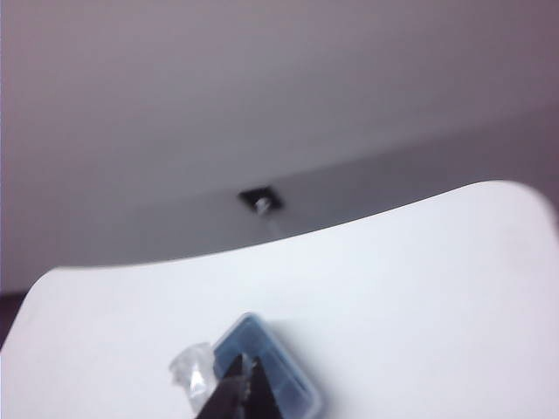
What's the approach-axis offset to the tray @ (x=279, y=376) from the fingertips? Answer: About 15.1 cm.
